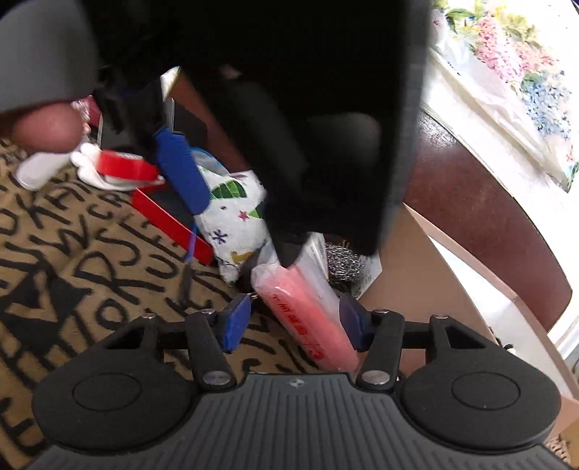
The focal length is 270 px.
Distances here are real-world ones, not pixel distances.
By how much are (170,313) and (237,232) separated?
83mm

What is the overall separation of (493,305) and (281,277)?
0.397 meters

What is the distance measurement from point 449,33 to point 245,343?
42.5cm

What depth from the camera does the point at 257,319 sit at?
0.203m

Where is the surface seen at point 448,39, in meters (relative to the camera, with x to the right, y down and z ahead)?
(0.206, -0.263, 0.251)

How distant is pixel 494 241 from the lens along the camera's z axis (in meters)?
0.335

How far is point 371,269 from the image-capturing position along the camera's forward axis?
11.44 inches

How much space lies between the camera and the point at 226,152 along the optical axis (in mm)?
335

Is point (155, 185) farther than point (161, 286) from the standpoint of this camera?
Yes

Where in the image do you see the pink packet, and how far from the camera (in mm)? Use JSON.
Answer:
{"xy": [308, 315], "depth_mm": 169}

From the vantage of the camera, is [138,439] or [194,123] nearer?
[138,439]

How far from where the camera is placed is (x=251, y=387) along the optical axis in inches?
2.11

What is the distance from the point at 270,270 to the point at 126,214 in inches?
5.59

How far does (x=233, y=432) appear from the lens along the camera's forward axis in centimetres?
4.0

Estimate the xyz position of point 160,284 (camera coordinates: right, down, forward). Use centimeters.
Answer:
(-9.5, 3.5, 17.0)

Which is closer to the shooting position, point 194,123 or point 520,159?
point 194,123

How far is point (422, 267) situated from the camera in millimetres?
199

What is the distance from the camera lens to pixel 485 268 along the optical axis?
1.112 feet
